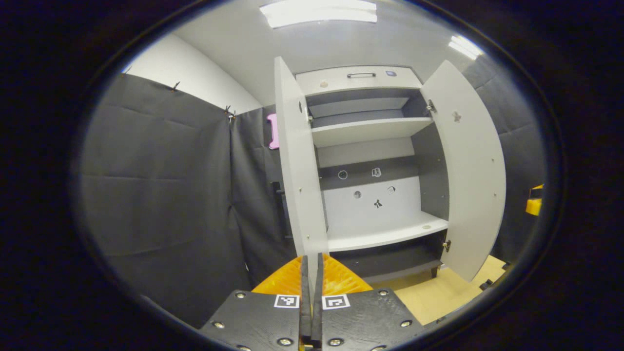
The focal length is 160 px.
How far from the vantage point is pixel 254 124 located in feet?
1.235

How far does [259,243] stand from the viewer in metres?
0.373

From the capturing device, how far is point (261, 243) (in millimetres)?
373
